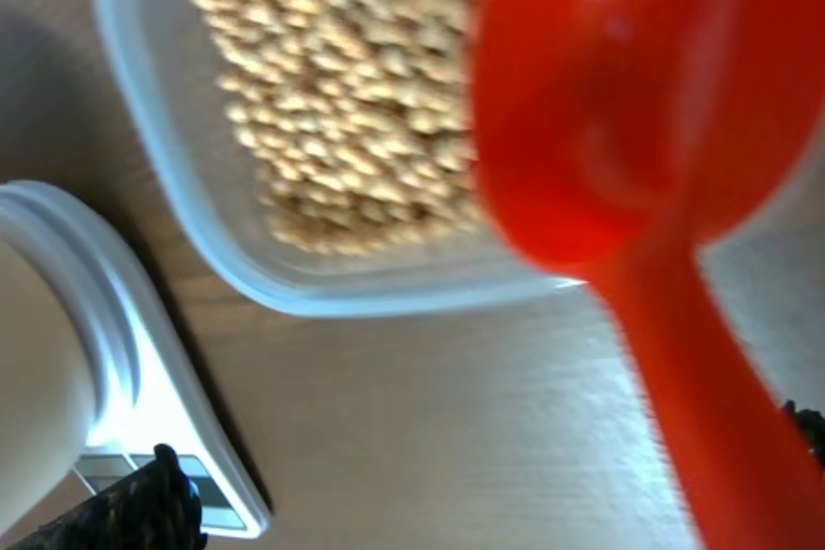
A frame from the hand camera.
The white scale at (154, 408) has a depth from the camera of 30.4 centimeters.
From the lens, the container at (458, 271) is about 14.1 centimeters away.
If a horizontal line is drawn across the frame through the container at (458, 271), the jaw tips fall below it.
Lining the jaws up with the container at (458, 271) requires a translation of 0.1 centimeters left and 1.4 centimeters up.
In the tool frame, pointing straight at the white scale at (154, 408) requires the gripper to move down.
